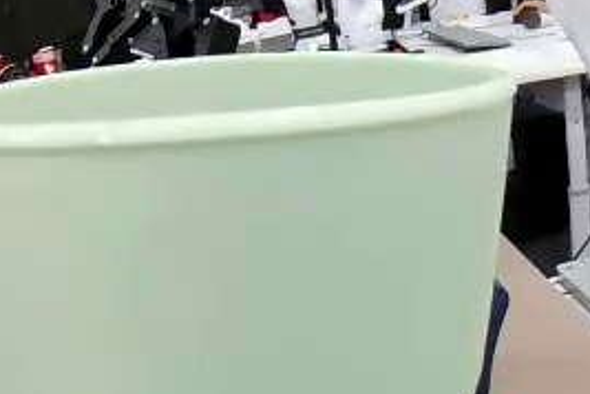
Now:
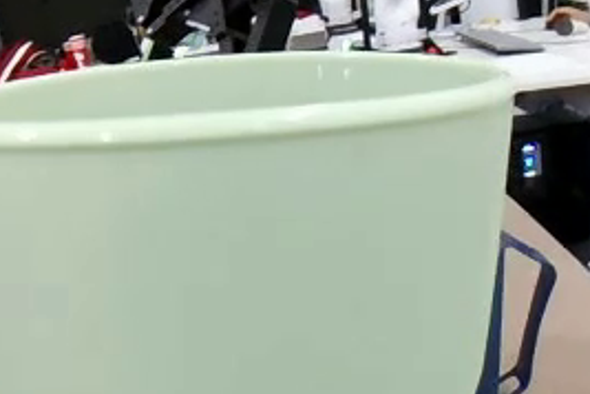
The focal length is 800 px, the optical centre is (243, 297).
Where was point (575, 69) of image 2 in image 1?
[544, 63]
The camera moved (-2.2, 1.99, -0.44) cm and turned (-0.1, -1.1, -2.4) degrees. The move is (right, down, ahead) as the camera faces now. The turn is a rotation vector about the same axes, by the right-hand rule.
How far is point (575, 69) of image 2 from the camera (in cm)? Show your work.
Same point in image 1: (544, 63)
Lens distortion: too large to triangulate
Estimated depth ≈ 190.3 cm
